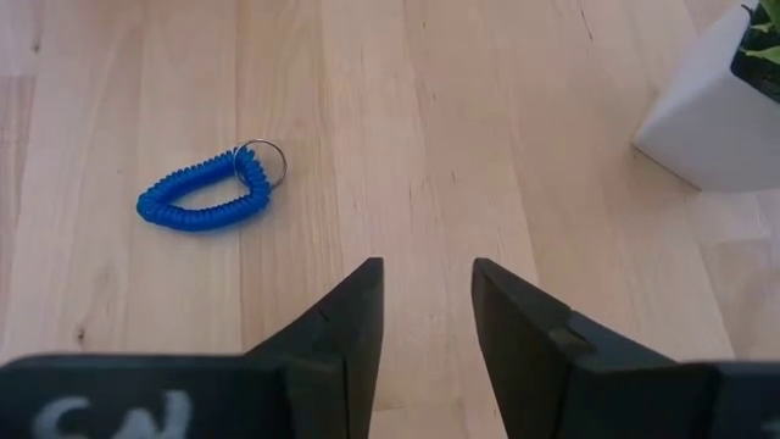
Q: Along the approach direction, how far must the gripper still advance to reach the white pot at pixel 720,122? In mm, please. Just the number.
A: 80
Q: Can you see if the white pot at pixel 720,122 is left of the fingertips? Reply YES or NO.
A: NO
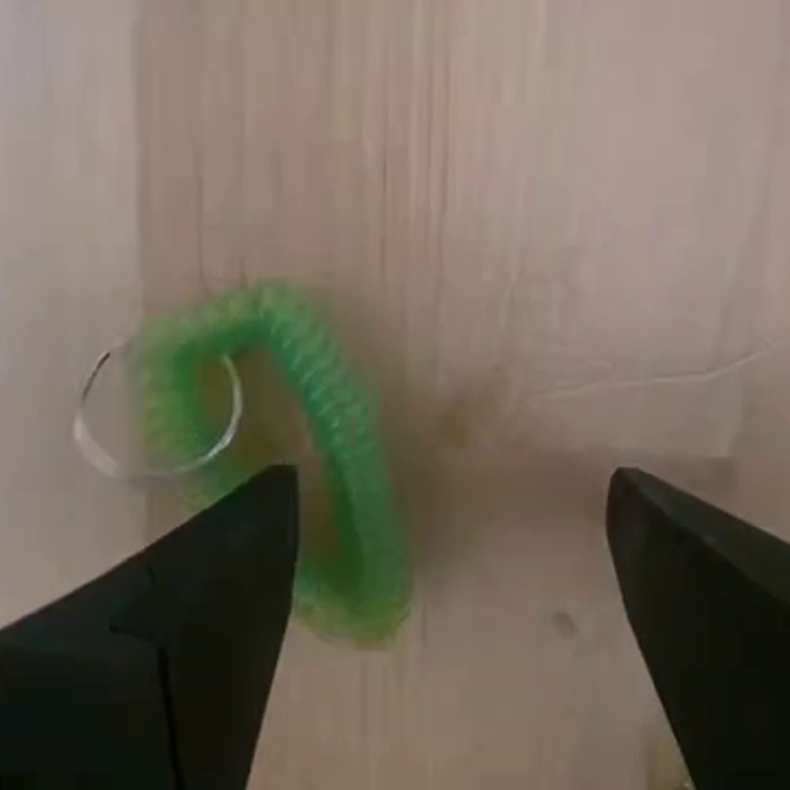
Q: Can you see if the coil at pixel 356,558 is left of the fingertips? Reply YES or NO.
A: YES
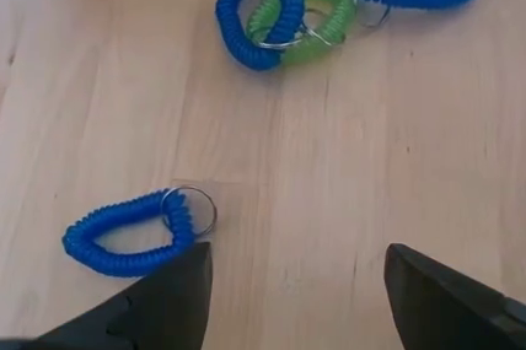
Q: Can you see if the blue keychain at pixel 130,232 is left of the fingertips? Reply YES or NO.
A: YES
